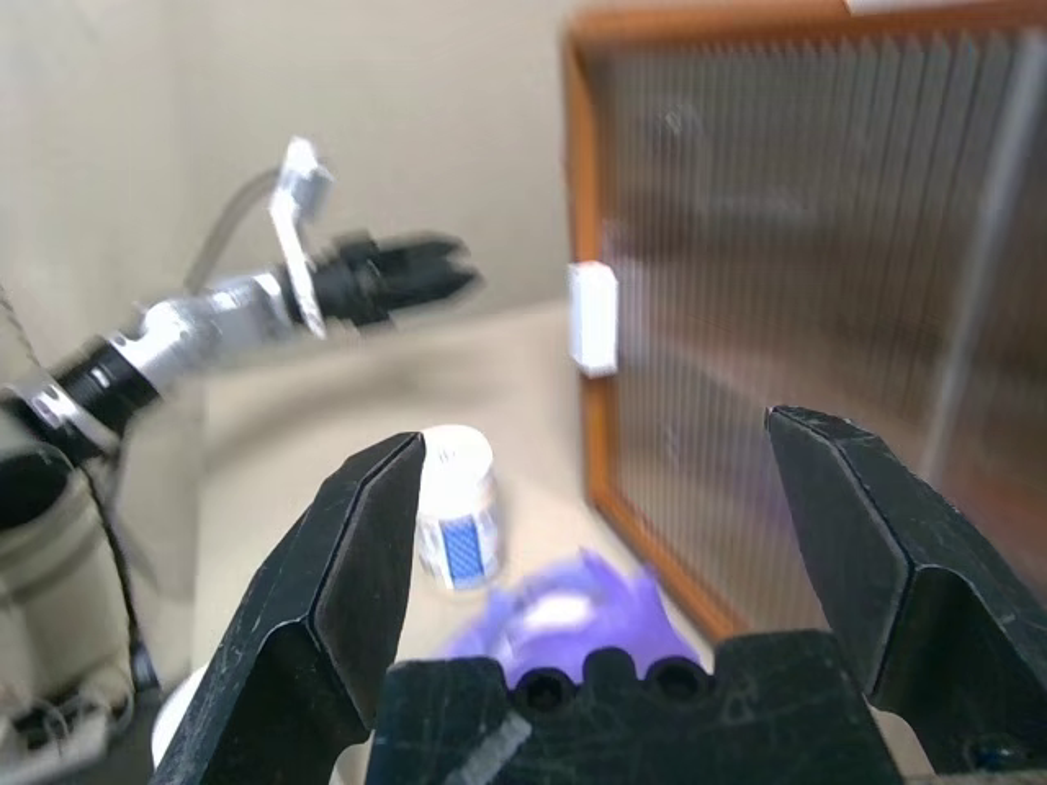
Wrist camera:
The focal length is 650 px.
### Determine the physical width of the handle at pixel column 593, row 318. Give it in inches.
Roughly 1.1 inches.

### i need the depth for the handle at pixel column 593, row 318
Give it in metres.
Roughly 0.360 metres.

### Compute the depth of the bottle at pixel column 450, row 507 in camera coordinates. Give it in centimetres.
Roughly 35.5 centimetres.

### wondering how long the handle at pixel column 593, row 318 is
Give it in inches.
Roughly 2.6 inches.

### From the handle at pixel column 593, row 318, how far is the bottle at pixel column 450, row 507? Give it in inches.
Roughly 5.2 inches.

